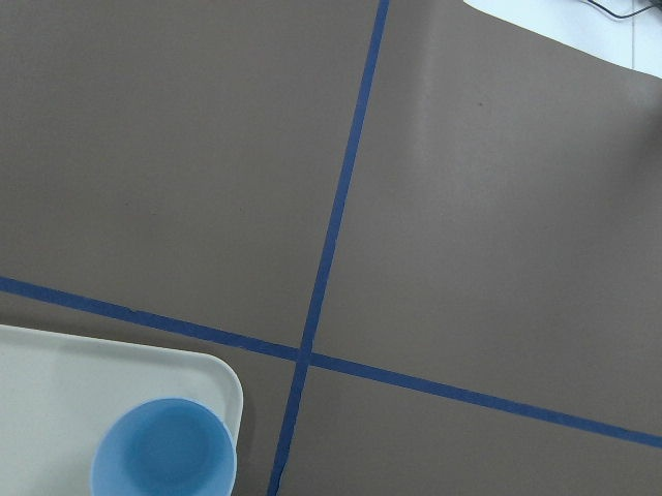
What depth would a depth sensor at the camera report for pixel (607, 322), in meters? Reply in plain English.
From the lens, pixel (607, 322) is about 0.456 m away.

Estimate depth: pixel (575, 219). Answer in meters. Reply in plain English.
The distance from the camera to pixel (575, 219) is 0.477 m.

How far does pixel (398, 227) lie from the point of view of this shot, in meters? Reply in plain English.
Relative to the camera, pixel (398, 227) sits at a depth of 0.427 m.

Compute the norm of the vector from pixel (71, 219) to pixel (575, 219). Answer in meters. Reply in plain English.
The Euclidean distance from pixel (71, 219) to pixel (575, 219) measures 0.452 m.

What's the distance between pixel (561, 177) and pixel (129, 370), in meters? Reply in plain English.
The 3D distance between pixel (561, 177) and pixel (129, 370) comes to 0.433 m.

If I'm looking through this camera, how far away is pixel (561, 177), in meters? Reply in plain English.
The distance from the camera to pixel (561, 177) is 0.486 m.

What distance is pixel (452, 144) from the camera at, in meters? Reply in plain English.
Relative to the camera, pixel (452, 144) sits at a depth of 0.464 m.

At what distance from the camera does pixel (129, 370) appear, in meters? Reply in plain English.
The range from the camera to pixel (129, 370) is 0.342 m.

